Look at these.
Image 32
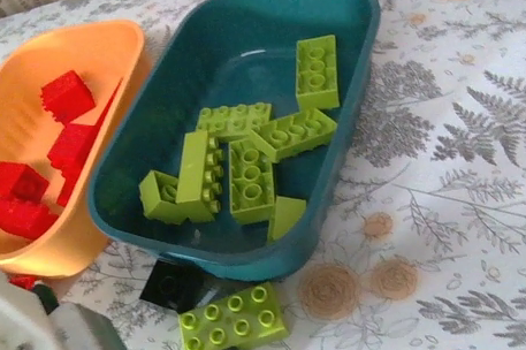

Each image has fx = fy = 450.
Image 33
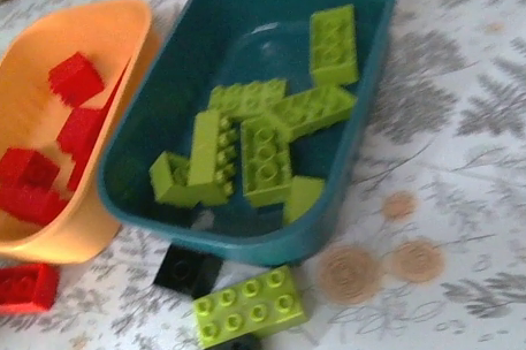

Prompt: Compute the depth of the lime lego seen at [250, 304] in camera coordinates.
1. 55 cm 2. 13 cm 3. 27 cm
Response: 3. 27 cm

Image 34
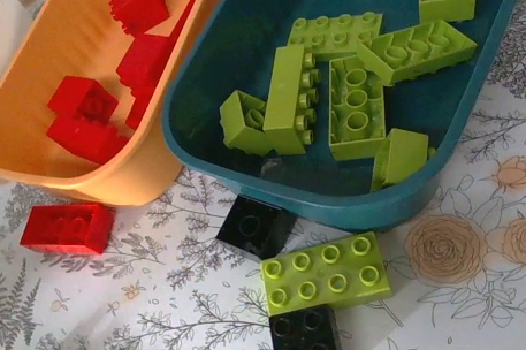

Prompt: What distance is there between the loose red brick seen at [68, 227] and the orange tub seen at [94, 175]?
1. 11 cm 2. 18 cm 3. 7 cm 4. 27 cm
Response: 3. 7 cm

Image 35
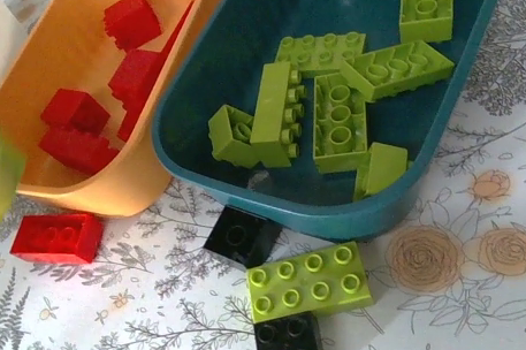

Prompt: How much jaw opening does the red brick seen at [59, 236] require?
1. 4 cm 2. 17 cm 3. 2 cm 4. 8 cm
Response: 1. 4 cm

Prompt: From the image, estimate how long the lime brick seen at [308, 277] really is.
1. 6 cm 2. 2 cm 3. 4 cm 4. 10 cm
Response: 1. 6 cm

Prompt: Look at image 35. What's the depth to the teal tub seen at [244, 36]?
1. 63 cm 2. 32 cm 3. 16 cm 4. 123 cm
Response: 2. 32 cm

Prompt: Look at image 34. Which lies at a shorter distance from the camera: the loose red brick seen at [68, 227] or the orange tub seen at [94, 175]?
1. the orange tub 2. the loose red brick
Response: 1. the orange tub

